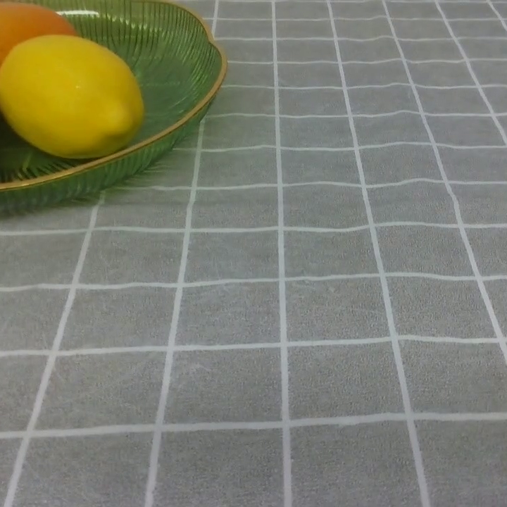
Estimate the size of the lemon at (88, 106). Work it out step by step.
True size ≈ 7.6 cm
Edges: (2, 63), (137, 130)
Size in the image = √((137 - 2)² + (130 - 63)²) = 151 px
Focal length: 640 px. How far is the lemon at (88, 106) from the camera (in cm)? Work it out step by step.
Depth = focal length × true size / size in the image = 640 × 7.6 / 151 = 32.2 cm
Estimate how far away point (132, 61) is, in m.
0.45
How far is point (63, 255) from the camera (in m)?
0.31
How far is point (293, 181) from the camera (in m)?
0.36
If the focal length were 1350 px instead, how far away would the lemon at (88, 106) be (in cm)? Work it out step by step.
Depth = focal length × true size / size in the image = 1350 × 7.6 / 151 = 67.9 cm
